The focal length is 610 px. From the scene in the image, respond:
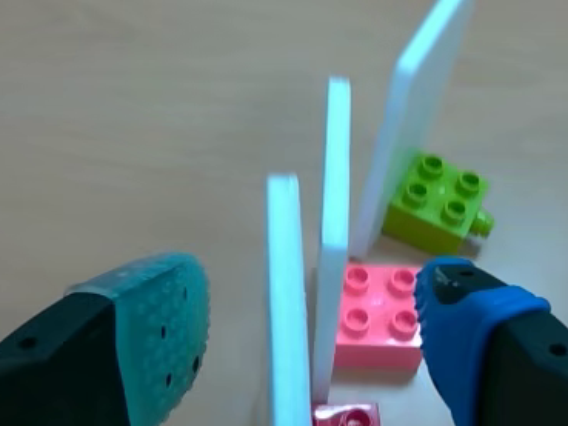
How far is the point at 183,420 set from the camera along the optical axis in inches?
8.09

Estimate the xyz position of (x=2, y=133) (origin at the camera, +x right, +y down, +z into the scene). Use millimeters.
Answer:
(-121, -34, 282)

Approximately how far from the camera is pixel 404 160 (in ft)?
0.717

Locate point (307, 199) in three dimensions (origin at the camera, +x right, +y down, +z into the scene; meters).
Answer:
(0.010, -0.006, 0.262)

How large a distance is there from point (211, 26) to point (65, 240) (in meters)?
0.141

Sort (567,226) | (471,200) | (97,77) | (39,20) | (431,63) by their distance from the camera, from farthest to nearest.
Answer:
(39,20) → (97,77) → (567,226) → (471,200) → (431,63)

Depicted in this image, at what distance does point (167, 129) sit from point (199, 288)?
19.1 cm

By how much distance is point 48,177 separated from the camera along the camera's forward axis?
268mm

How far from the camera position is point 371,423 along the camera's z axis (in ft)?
0.589

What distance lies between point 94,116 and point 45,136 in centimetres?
2.3

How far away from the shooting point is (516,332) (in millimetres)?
72

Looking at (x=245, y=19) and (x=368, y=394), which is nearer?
(x=368, y=394)

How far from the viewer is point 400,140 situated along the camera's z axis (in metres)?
0.200

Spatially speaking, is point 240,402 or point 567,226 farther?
point 567,226

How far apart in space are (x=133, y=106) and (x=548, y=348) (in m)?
0.254

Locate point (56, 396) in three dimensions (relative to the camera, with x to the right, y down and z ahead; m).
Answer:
(-0.026, 0.021, 0.071)

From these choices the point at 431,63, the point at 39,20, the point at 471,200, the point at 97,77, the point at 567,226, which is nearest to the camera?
the point at 431,63

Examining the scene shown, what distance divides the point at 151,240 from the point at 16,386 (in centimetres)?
18.6

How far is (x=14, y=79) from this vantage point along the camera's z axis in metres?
0.302

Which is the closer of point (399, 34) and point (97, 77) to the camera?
point (97, 77)

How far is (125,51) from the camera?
315mm

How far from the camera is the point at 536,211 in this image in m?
0.258

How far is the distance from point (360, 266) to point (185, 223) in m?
0.081
